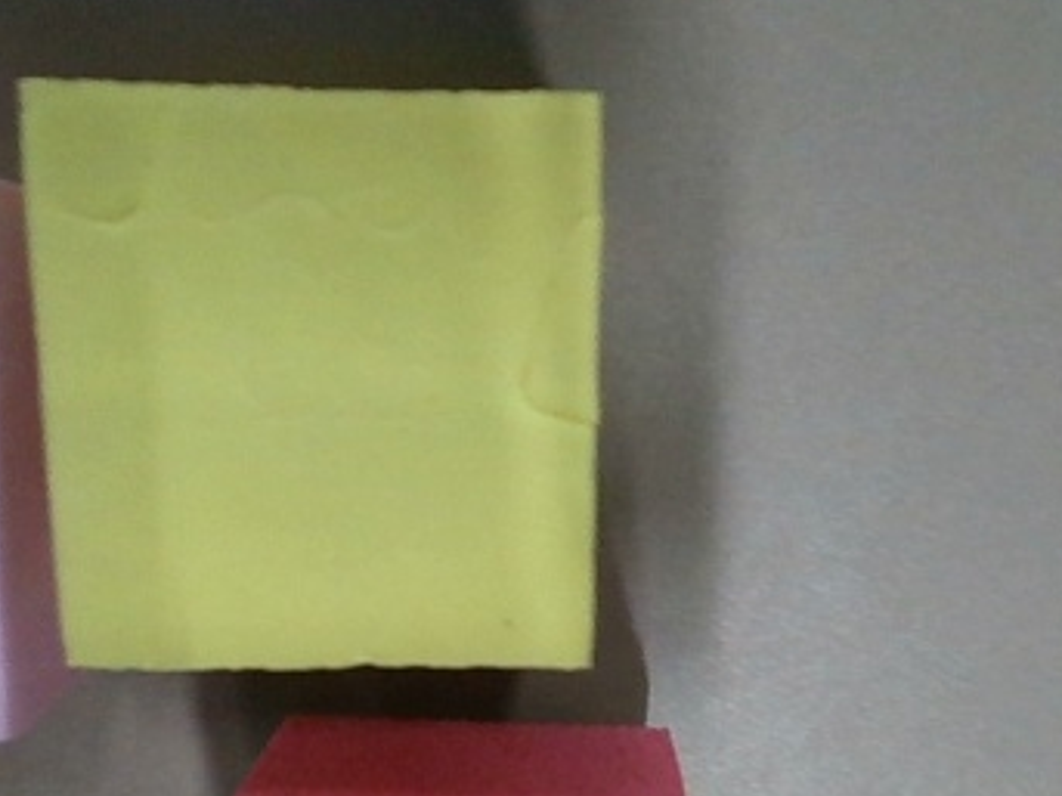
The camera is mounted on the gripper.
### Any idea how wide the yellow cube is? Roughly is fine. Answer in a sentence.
I'd estimate 6cm.

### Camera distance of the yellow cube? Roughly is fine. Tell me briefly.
Depth: 13cm.

